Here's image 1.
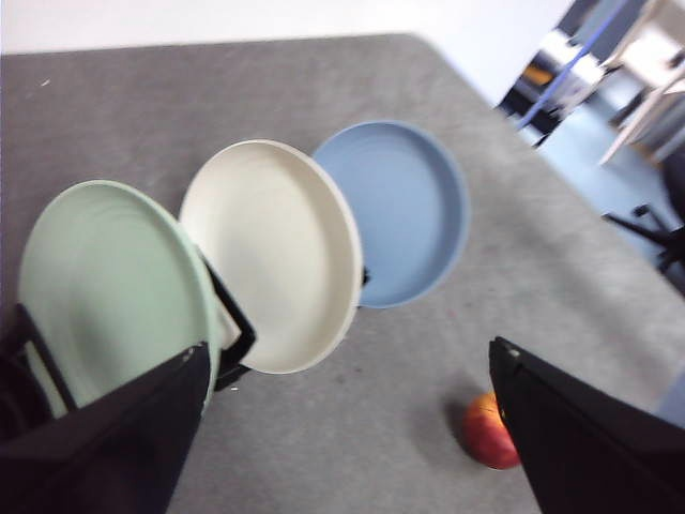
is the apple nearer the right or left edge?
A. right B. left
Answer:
A
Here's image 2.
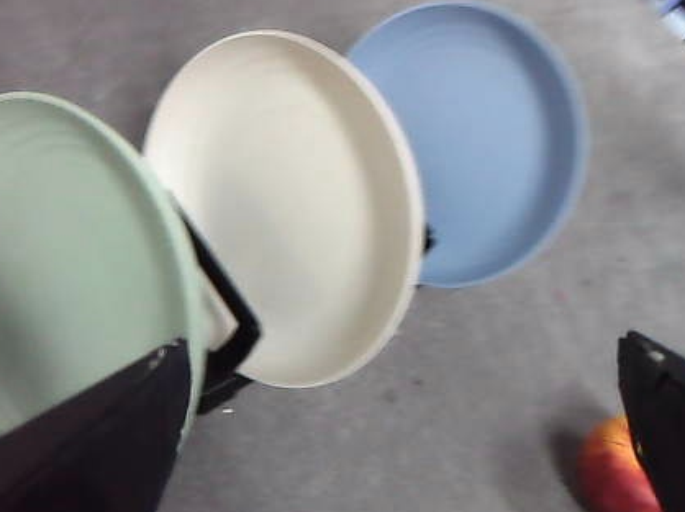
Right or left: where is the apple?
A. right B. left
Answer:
A
